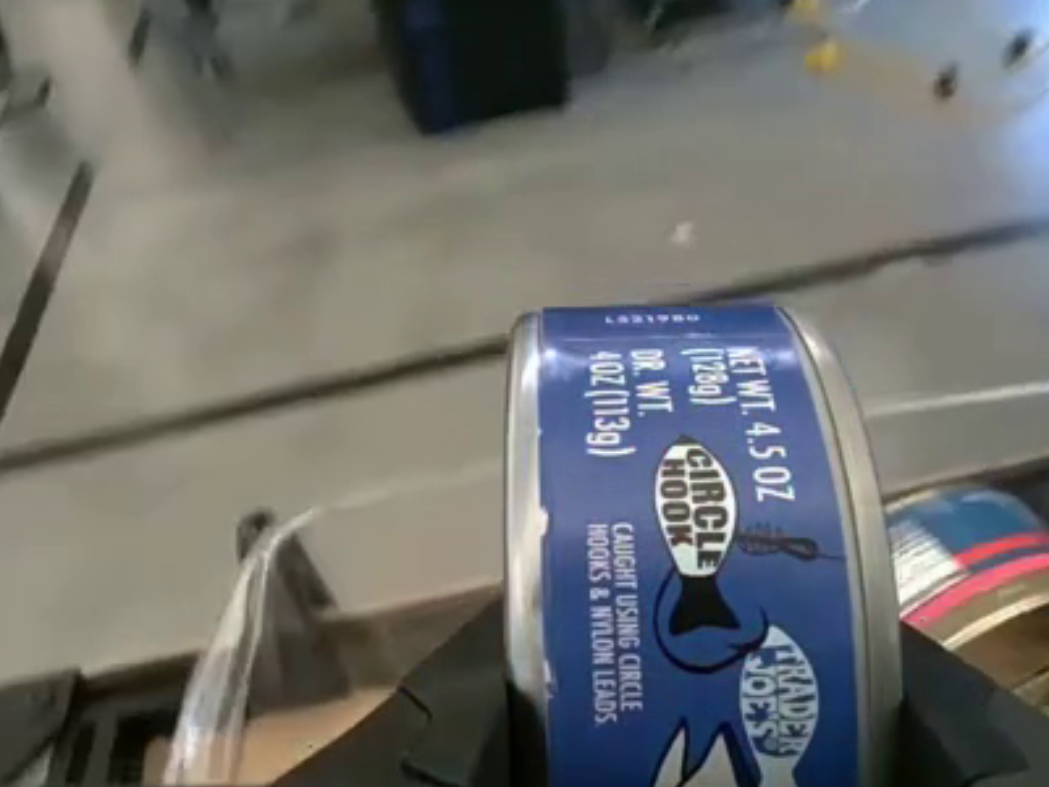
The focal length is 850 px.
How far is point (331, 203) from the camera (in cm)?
226.3
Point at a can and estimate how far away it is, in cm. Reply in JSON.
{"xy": [701, 581], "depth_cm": 7.6}
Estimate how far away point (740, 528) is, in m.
0.078
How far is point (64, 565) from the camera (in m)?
1.428
